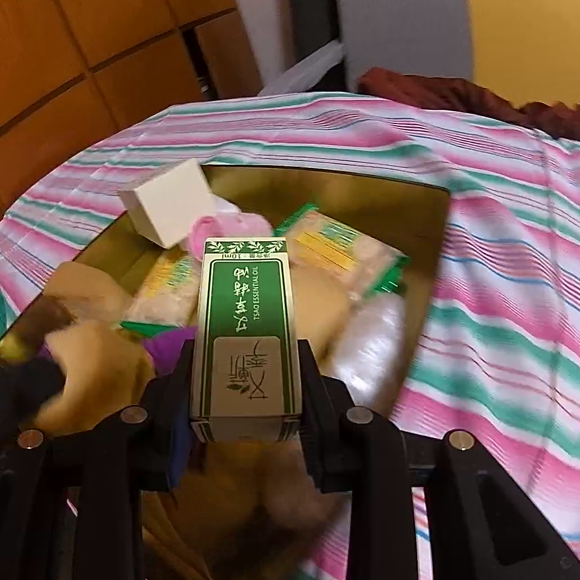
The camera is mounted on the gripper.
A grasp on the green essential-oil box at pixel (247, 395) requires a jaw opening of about 1.2 inches.
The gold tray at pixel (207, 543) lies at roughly 4.7 inches from the camera.
